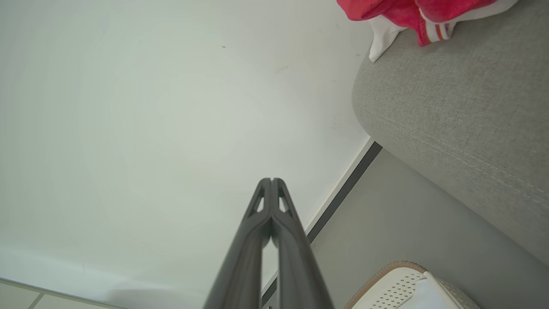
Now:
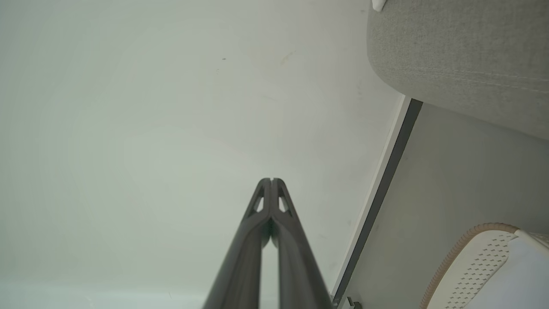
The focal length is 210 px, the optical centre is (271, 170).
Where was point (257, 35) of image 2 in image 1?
[262, 38]
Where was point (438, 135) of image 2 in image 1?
[385, 179]
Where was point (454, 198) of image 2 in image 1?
[384, 236]
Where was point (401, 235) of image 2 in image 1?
[333, 258]
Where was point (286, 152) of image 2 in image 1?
[254, 154]
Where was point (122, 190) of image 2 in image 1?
[65, 140]
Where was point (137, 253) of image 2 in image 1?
[59, 213]
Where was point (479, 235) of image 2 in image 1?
[396, 270]
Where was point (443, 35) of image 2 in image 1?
[415, 100]
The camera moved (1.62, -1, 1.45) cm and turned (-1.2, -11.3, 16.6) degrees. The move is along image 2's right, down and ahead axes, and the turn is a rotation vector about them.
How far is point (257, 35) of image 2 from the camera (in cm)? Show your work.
Match in image 1: (262, 38)
Lens distortion: small
Corrected for the turn = (262, 38) rotated by (1.2, 11.3, -16.6) degrees = (265, 35)
Disparity in x = 265 - 257 = 8 px, too small to triangulate
Depth by eye ≈ 53.8 cm
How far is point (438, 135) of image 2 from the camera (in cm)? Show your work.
Match in image 1: (385, 179)
Lens distortion: small
Corrected for the turn = (385, 179) rotated by (1.2, 11.3, -16.6) degrees = (442, 131)
Disparity in x = 442 - 438 = 4 px, too small to triangulate
Depth by eye ≈ 57.9 cm
